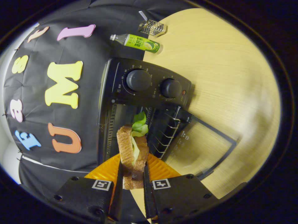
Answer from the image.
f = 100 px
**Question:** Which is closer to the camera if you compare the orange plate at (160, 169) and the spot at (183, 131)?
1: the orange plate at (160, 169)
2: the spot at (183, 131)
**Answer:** 1

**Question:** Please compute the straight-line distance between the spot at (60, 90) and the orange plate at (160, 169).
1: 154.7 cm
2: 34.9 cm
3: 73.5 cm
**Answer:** 3

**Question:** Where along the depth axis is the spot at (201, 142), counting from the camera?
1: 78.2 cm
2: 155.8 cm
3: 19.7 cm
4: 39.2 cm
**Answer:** 3

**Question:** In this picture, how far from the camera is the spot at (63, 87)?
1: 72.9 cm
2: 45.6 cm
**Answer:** 2

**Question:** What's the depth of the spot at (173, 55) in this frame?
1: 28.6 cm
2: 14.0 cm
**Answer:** 1

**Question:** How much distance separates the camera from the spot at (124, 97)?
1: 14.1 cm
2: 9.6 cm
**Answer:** 1

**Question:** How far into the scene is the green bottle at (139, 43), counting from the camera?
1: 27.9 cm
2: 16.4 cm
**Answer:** 1

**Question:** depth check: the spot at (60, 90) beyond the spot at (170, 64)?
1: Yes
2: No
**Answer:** 1

